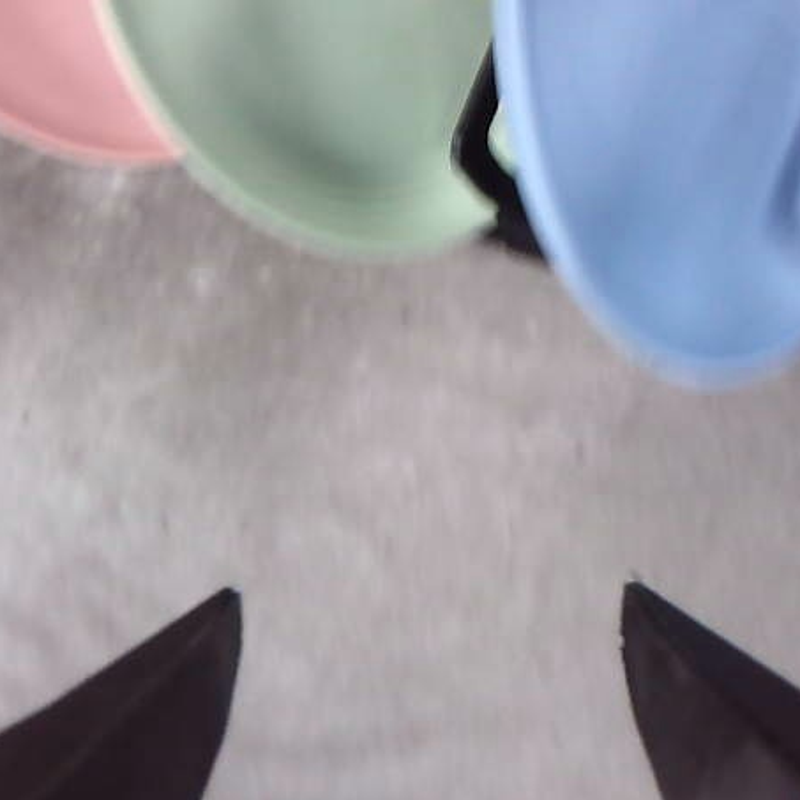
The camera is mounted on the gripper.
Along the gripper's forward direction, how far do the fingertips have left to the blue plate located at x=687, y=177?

15.7 cm

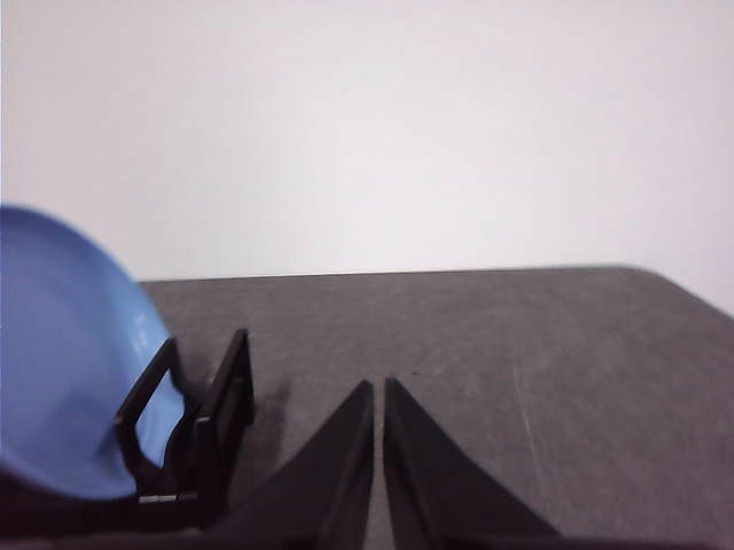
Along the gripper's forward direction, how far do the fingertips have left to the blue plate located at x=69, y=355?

19.9 cm

